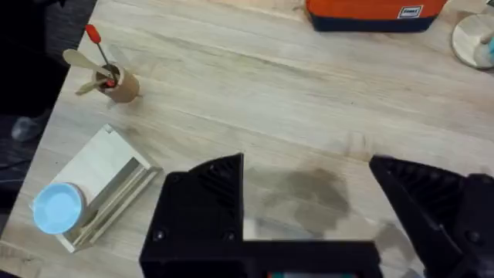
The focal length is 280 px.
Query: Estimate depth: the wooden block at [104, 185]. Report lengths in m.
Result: Approx. 0.454 meters.
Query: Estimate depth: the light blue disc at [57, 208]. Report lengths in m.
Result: Approx. 0.435 meters.
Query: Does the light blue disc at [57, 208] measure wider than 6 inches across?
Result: No.
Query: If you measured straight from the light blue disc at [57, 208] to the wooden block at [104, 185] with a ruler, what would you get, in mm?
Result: Approx. 74 millimeters.
